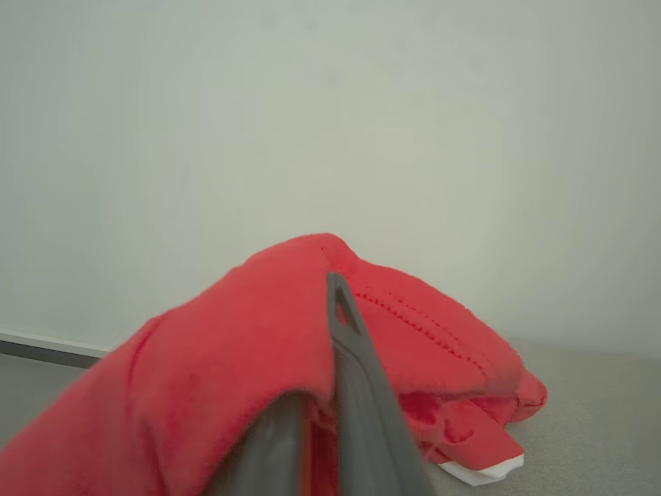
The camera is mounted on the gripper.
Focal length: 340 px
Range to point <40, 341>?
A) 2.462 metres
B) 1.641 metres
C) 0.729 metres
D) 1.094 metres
C
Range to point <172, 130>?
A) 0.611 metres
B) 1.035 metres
A
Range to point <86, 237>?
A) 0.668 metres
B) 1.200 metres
A
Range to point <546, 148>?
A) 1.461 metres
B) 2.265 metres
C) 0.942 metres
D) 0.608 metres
D
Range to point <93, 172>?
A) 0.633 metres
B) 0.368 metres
A
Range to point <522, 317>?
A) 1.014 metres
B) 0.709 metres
B
